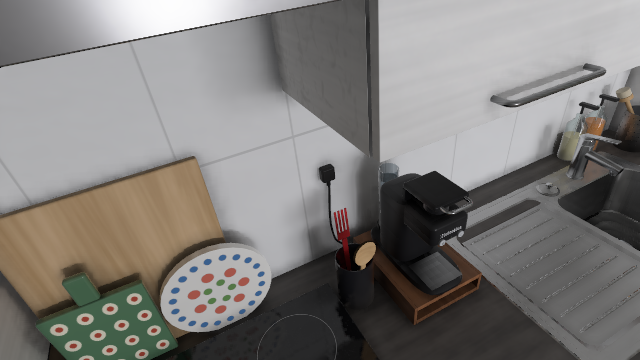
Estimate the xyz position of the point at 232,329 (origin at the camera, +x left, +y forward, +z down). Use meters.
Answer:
(0.211, 0.868, 0.361)

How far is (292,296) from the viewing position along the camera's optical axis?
36.85 inches

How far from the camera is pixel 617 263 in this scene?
3.022 ft

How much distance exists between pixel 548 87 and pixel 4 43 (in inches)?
25.34

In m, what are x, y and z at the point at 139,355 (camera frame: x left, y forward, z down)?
(0.406, 0.809, 0.395)

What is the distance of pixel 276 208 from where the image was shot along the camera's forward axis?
88.4 cm

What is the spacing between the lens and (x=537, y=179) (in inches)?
48.41

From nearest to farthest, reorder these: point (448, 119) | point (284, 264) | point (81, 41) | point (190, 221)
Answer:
point (81, 41) → point (448, 119) → point (190, 221) → point (284, 264)

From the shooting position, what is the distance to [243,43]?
66.5 cm

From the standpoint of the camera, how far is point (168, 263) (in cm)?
77.5

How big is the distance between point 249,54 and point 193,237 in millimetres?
399

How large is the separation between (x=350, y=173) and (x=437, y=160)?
0.304 metres

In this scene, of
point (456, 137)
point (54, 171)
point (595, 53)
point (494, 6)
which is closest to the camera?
point (494, 6)

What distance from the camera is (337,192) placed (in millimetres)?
951

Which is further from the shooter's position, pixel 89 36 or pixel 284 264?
pixel 284 264

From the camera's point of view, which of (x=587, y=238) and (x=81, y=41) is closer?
(x=81, y=41)

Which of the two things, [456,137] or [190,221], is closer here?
[190,221]

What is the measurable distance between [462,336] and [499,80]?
576mm

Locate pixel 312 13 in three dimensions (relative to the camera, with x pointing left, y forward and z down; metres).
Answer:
(0.010, 0.502, -0.233)

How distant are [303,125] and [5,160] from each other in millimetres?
532

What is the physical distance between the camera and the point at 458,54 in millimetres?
446

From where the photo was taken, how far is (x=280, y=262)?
0.980 meters

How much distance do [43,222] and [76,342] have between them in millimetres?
263
